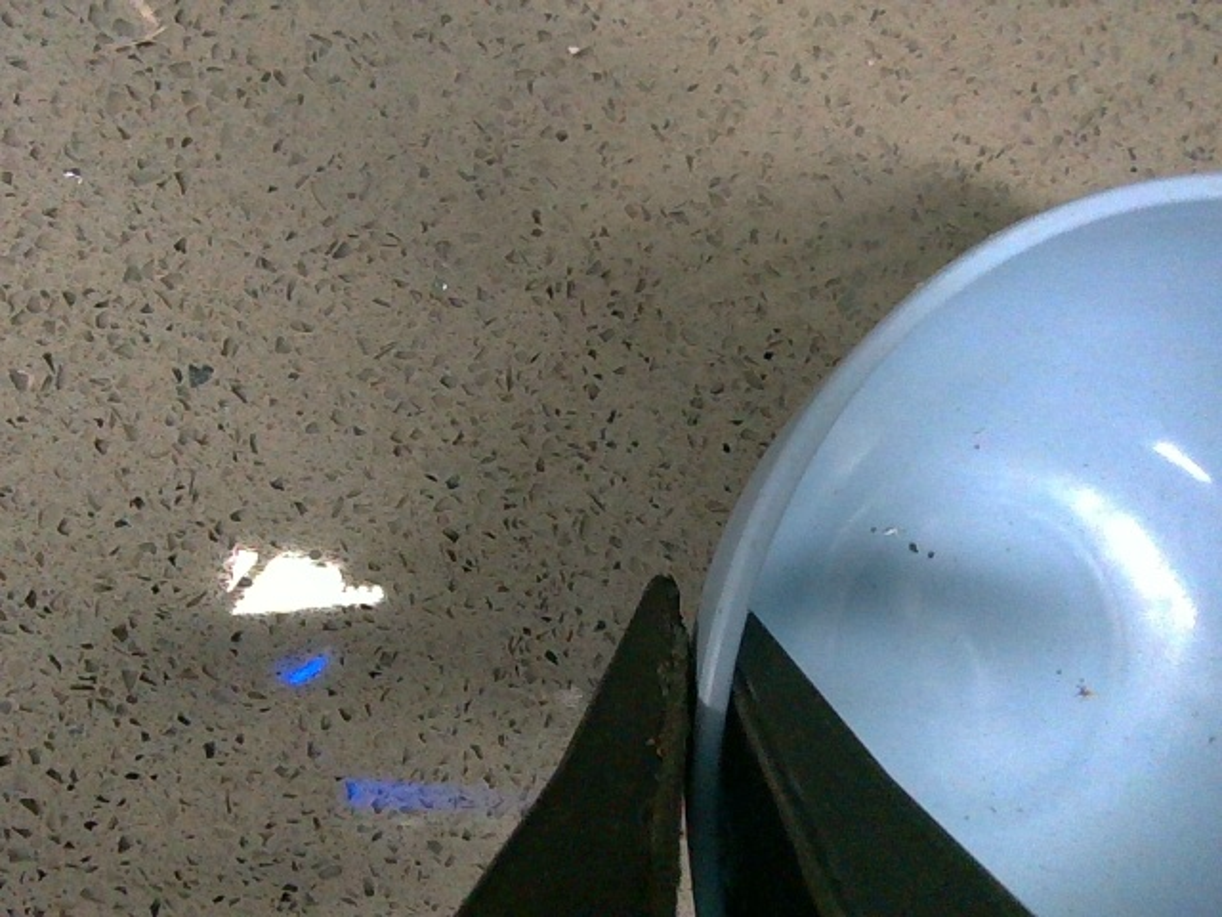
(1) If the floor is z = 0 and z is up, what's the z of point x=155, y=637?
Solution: 0.0 in
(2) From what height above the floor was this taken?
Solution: 5.5 in
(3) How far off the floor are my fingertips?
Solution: 1.8 in
